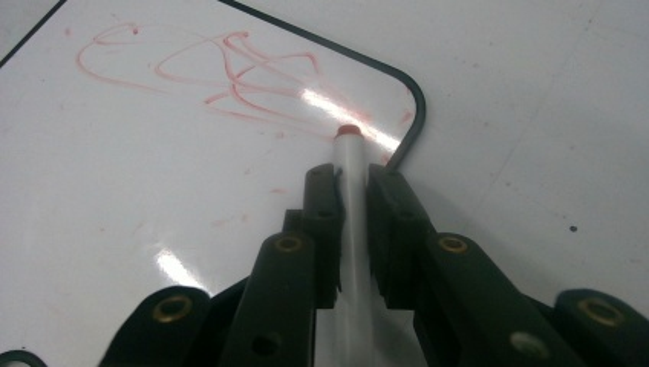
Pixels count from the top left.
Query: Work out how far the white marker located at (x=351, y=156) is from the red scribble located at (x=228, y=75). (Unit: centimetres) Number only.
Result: 7.7
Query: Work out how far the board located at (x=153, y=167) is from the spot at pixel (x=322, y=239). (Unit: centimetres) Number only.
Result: 9.2
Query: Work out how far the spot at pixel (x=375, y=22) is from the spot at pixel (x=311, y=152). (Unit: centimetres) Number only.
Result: 6.6
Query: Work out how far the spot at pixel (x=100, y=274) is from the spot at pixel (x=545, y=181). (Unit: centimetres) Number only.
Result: 16.1
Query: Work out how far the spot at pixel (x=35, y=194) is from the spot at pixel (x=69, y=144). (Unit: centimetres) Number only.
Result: 2.5
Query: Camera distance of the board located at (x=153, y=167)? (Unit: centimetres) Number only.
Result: 13.5
